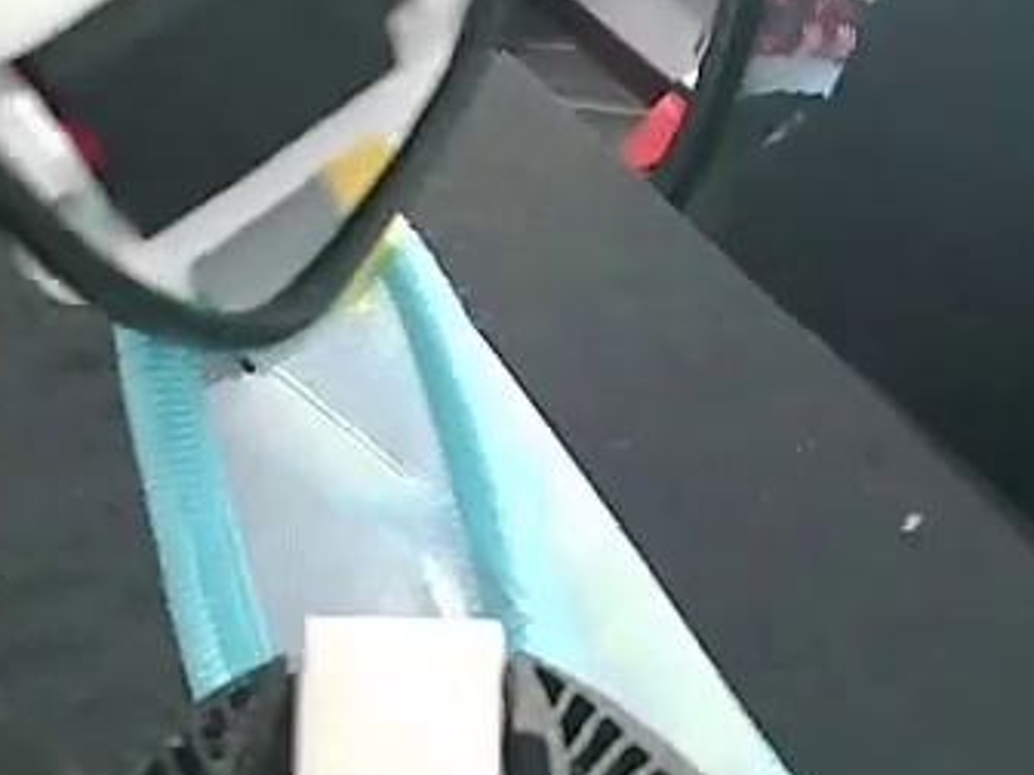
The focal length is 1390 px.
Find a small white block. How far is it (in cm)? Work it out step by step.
Position in the image: (395, 693)
Edge pixels: (296, 722), (503, 722)
Size in the image = 503 - 296 = 207 px
Physical size ≈ 1.8 cm
Depth = focal length * physical size / size in the image = 1390 * 1.8 / 207 = 12.1 cm
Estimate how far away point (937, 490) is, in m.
0.431
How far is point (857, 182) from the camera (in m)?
0.735
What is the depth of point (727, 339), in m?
0.448
